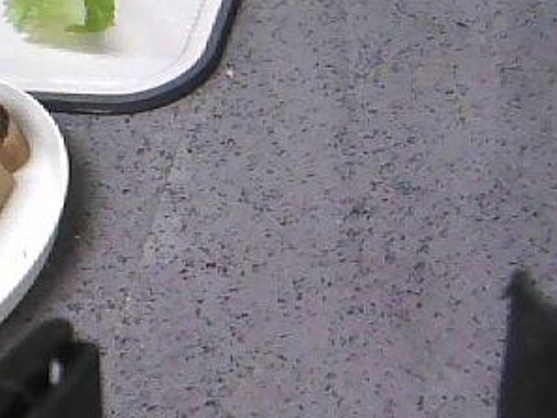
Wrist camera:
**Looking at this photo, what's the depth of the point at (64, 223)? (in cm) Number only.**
38.4

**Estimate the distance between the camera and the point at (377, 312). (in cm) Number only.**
34.2

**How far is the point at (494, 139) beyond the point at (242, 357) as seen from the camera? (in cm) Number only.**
6.3

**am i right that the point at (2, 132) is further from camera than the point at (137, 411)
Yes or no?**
Yes

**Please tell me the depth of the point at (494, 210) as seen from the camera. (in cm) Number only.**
37.0

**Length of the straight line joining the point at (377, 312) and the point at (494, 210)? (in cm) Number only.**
6.8

